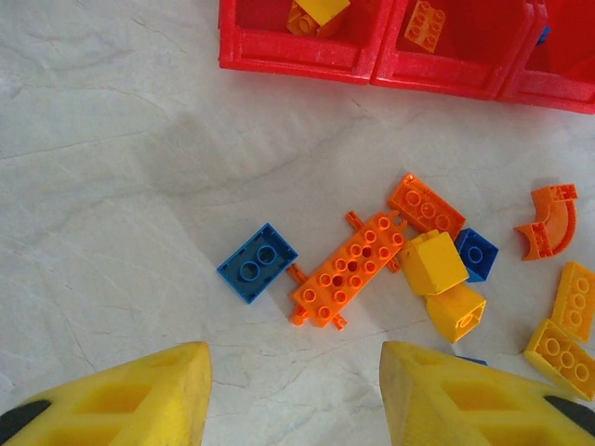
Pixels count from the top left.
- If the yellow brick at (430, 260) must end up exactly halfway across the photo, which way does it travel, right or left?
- left
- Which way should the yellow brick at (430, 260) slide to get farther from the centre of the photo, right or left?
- right
